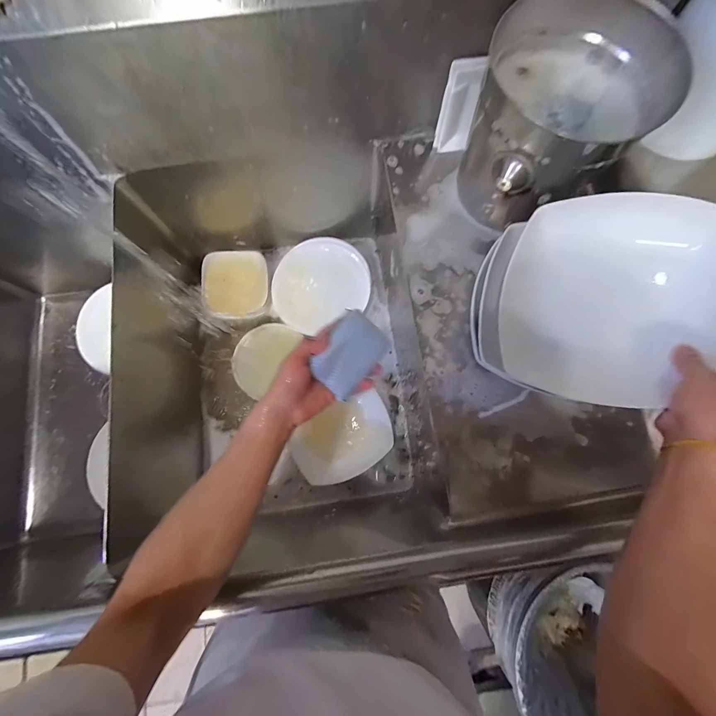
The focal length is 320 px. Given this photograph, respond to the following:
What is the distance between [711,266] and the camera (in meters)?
0.324

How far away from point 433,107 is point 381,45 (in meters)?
0.147

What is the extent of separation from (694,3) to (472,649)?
156.5 cm

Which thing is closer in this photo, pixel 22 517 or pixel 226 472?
pixel 226 472

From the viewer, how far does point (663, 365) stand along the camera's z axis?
14.05 inches

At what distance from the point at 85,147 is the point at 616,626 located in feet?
2.766

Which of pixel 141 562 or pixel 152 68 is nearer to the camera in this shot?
pixel 141 562

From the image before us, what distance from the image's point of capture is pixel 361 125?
0.523 metres

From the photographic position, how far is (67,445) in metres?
0.795

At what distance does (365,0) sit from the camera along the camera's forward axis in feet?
1.200

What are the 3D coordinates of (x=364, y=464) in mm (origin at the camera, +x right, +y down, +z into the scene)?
(13, 221, 670)

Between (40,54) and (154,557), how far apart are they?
55.3cm

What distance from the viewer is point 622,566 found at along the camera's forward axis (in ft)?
0.949

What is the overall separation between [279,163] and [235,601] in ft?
2.166

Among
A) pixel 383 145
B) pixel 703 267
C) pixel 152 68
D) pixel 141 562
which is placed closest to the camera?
pixel 141 562

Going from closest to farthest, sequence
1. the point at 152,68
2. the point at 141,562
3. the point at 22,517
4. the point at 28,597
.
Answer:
1. the point at 141,562
2. the point at 152,68
3. the point at 28,597
4. the point at 22,517

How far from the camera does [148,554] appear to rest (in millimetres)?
297

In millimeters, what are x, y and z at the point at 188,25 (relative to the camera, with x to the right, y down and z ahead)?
(-195, -382, 369)

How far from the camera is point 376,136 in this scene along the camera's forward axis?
546 millimetres

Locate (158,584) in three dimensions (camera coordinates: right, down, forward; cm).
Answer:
(-17.6, 20.1, 28.5)

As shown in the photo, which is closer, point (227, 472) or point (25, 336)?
point (227, 472)

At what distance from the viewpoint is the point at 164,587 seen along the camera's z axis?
286 mm

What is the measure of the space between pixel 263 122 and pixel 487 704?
157.7cm
